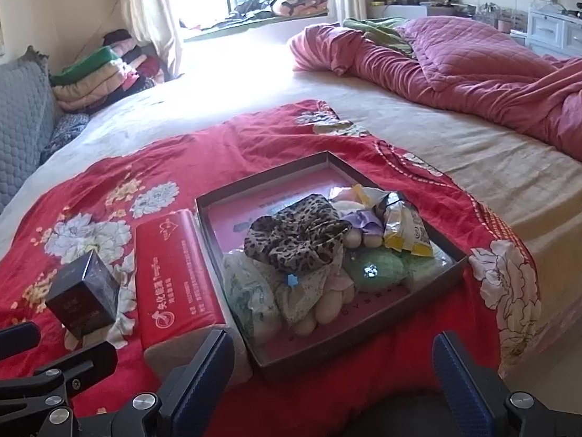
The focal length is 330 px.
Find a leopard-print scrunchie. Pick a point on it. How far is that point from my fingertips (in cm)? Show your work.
Where the fingertips would meet: pixel (339, 338), depth: about 12.9 cm
Leopard-print scrunchie: pixel (292, 237), depth: about 29.2 cm
Ahead = object depth - fingertip depth = 29.2 - 12.9 = 16.3 cm
Right of the fingertips: about -4.0 cm
Down from the fingertips: about -4.6 cm
Total distance = sqrt(ahead^2 + right^2 + down^2) = sqrt(16.3^2 + (-4.0)^2 + (-4.6)^2) = 17.4 cm
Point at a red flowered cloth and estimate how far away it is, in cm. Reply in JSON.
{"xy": [96, 188], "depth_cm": 57.8}
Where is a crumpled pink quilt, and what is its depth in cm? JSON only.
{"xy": [500, 82], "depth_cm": 65.6}
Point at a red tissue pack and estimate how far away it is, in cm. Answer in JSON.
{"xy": [180, 271], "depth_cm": 25.7}
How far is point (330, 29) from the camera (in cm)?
103.2
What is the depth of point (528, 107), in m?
0.579
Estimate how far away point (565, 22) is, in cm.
117.8
